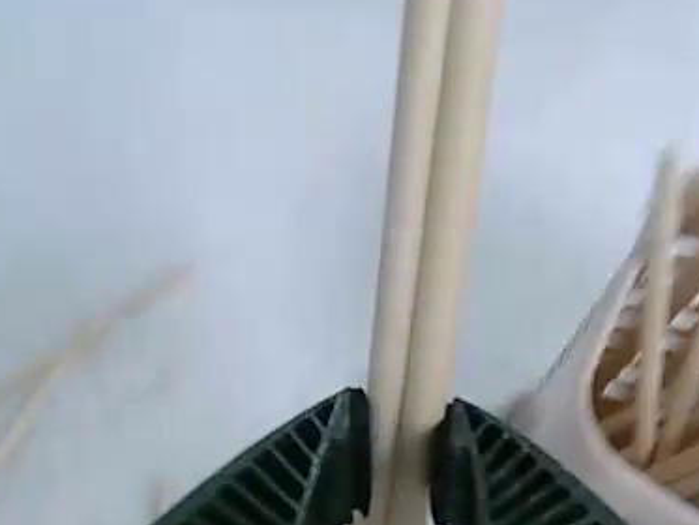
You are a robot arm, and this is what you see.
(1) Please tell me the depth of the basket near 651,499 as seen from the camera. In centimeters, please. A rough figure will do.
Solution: 17
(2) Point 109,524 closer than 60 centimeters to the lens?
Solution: yes
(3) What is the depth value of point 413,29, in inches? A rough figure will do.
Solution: 5
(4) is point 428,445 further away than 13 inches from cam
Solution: no
